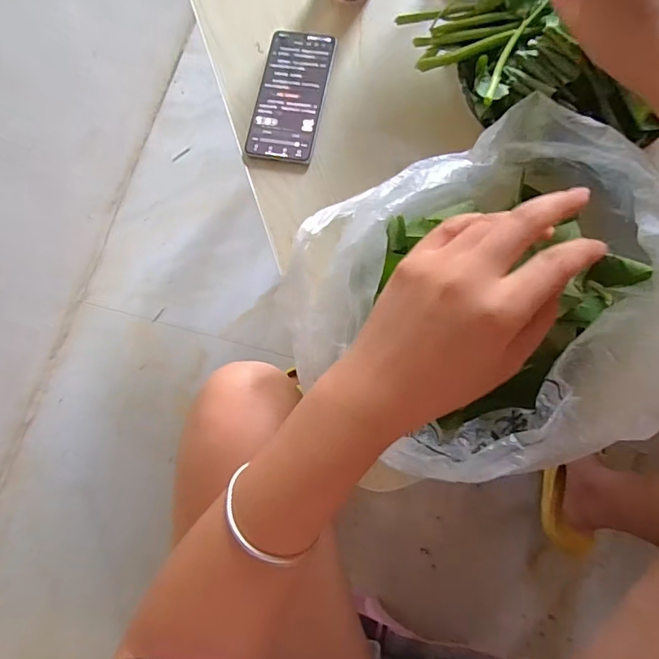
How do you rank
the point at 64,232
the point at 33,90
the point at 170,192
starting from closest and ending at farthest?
the point at 33,90
the point at 64,232
the point at 170,192

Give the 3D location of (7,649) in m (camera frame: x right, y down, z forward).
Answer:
(-0.506, 0.502, 0.777)

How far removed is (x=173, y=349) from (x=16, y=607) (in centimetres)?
47.9

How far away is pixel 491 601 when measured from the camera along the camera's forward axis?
0.790m

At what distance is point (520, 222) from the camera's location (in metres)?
0.223

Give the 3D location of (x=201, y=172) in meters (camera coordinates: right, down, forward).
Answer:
(-0.268, -0.332, 0.993)

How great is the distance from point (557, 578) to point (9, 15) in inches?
47.39

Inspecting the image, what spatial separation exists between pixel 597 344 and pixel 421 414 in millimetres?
150

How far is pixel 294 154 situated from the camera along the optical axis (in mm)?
504

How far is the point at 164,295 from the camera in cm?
94.3

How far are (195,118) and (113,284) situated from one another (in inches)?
15.92

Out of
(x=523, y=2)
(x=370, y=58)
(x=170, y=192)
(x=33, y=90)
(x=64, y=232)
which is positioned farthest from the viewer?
(x=170, y=192)

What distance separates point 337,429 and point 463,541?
675 mm

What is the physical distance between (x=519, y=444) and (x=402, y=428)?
10.5 cm

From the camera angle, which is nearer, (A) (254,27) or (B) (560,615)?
(A) (254,27)

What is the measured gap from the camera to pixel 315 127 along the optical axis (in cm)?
50.7

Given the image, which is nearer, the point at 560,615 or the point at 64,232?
the point at 560,615

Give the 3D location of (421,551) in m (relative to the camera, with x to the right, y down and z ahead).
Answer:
(0.155, 0.370, 0.810)

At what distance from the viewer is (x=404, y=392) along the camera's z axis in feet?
0.779

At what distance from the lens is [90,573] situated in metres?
0.825

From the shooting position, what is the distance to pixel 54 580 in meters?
0.819

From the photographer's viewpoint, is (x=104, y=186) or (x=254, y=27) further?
(x=104, y=186)

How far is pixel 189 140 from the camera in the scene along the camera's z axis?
3.316ft
